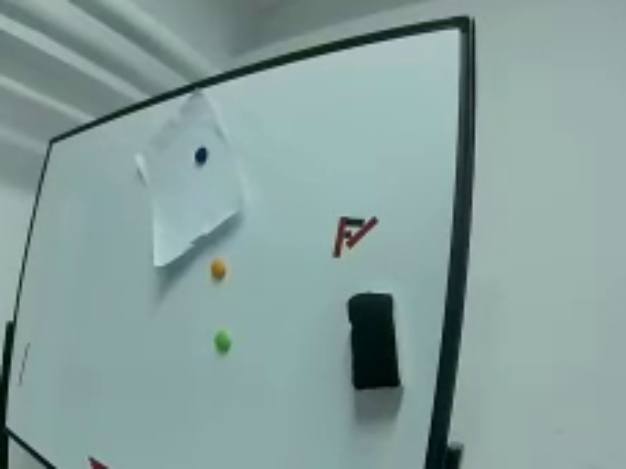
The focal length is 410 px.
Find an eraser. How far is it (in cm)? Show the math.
Location: (372, 341)
Endpoints: (371, 293), (376, 387)
Size in the image = √((376 - 371)² + (387 - 293)²) = 94 px
Actual size ≈ 11.1 cm
Depth = focal length · actual size / size in the image = 410 · 11.1 / 94 = 48.4 cm
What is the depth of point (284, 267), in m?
0.606
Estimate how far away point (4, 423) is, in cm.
105.8
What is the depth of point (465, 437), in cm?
105.3
